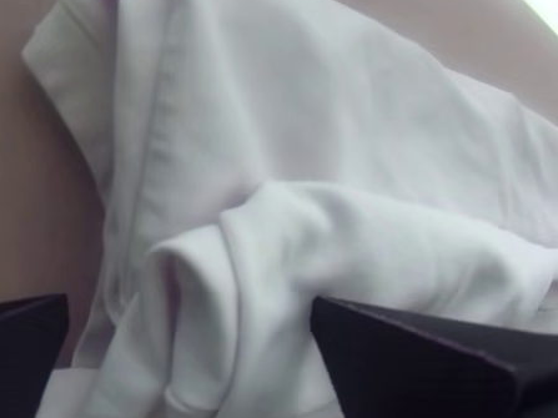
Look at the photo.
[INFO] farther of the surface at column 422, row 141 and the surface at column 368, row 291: surface at column 422, row 141
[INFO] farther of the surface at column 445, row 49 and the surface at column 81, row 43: surface at column 445, row 49
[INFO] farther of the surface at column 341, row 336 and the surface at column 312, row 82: surface at column 312, row 82
